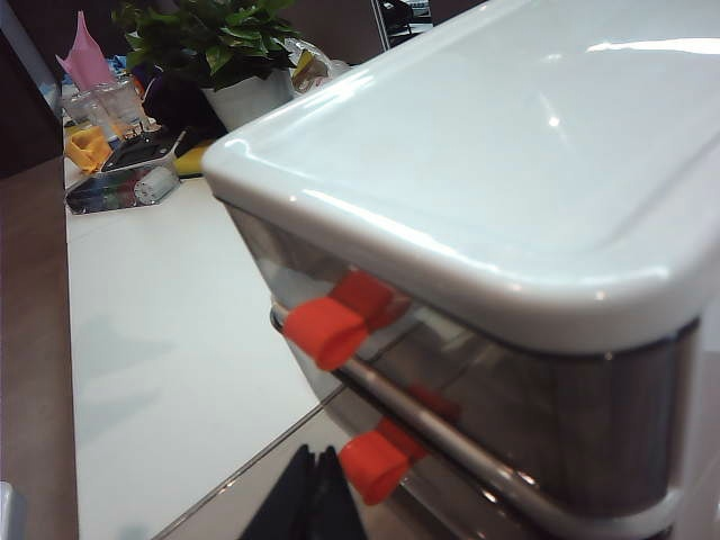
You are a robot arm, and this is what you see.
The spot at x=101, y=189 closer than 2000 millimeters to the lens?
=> Yes
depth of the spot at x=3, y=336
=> 2044 millimeters
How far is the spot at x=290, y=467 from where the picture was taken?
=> 89 millimeters
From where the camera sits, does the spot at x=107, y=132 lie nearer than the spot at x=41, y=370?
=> Yes
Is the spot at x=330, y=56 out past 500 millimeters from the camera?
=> Yes
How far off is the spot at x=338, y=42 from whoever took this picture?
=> 1126 millimeters
